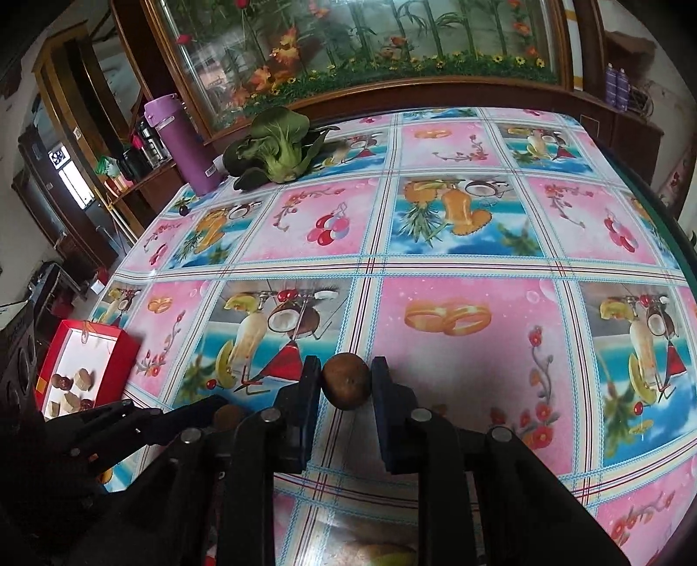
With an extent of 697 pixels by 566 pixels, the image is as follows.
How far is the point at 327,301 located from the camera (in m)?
0.187

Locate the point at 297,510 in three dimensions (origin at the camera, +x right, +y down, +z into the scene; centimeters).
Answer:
(-2.5, 11.3, 10.5)

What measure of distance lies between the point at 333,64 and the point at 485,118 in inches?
38.02

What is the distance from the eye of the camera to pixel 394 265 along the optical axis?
191 mm

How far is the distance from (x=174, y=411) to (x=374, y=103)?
1.178 metres

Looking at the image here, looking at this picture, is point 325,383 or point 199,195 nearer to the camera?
point 325,383

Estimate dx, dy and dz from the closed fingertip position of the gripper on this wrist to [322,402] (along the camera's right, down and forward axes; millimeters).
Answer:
(-14, 25, 14)

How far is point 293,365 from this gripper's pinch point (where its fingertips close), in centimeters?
4.8

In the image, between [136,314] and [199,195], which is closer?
[136,314]

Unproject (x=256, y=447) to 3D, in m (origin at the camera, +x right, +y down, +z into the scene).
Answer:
(-0.025, 0.042, 0.063)

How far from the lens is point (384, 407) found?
84 millimetres

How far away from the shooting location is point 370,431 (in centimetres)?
12.6

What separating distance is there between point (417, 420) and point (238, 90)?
146.7 centimetres

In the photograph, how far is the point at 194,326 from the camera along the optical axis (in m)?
0.211

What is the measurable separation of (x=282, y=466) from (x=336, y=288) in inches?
5.45

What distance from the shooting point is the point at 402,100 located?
86.5 cm

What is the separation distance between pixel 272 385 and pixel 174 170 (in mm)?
1475

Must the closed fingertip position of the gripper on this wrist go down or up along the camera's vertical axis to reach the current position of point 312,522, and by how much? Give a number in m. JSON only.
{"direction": "down", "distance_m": 0.080}

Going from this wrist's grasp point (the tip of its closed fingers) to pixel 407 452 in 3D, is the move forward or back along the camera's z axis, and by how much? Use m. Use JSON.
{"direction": "back", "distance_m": 0.062}

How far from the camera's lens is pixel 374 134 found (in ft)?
1.159

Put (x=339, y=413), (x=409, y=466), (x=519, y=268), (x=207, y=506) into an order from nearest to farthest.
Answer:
(x=207, y=506)
(x=409, y=466)
(x=339, y=413)
(x=519, y=268)

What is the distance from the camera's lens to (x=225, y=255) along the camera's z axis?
26.6 centimetres

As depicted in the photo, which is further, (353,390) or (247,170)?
(247,170)

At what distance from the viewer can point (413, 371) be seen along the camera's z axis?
14.1cm

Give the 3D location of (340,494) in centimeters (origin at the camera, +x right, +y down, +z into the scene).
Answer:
(-0.2, 10.1, 10.8)

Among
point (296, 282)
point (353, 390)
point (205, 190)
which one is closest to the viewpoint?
point (353, 390)

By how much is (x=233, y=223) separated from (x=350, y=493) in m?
0.309
